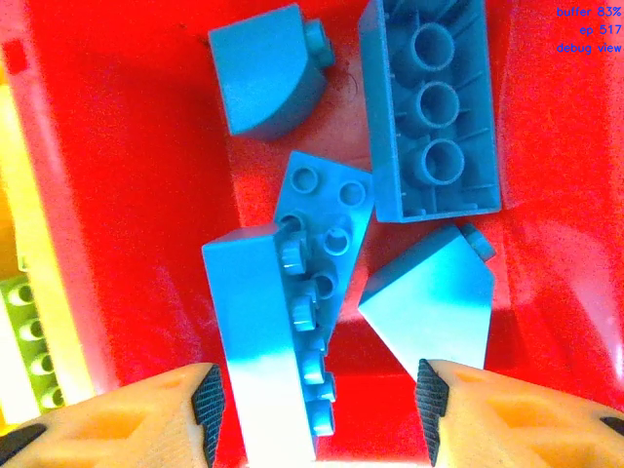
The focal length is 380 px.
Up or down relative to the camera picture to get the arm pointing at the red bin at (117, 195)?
The answer is up.

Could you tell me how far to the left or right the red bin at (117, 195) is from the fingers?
5.1 centimetres left.

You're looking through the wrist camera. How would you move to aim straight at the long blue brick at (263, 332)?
You'd go 1.5 centimetres left and 0.6 centimetres up.

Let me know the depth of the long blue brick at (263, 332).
About 10.1 centimetres from the camera.

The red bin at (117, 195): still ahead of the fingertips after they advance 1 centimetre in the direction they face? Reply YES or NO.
YES

